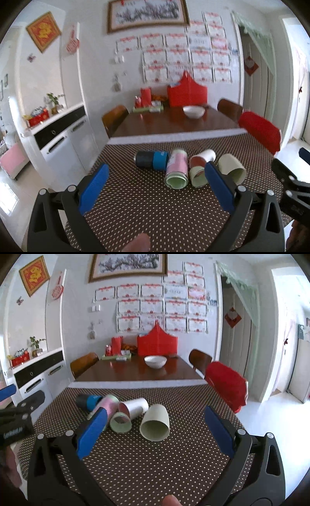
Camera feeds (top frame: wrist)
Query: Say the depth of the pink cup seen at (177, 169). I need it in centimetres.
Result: 33.4 centimetres
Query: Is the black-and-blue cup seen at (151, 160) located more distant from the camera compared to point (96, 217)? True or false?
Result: True
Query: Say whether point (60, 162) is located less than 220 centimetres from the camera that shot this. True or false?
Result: True
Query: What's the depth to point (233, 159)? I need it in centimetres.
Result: 32.1 centimetres
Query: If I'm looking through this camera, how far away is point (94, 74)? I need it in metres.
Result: 1.265 metres
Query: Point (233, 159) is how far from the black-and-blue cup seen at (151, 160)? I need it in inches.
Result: 11.0 inches
